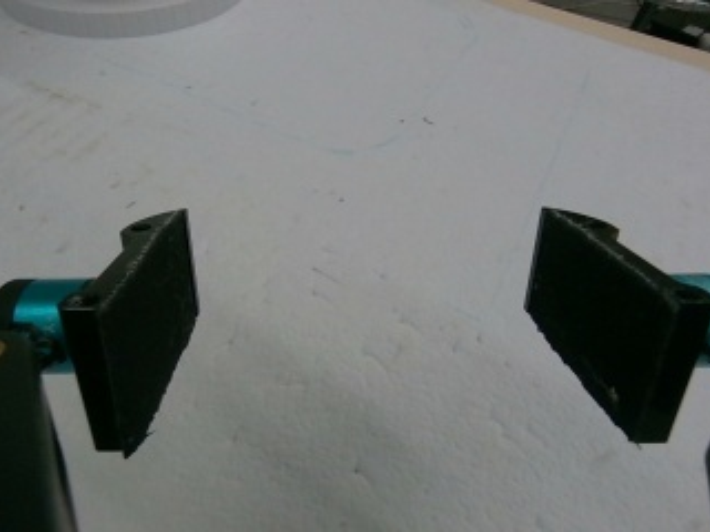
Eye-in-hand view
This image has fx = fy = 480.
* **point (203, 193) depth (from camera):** 20.5cm.
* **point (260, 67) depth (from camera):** 26.9cm.
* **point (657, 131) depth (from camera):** 26.4cm.
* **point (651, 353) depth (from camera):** 8.0cm.
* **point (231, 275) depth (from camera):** 18.0cm.
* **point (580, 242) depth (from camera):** 9.7cm.
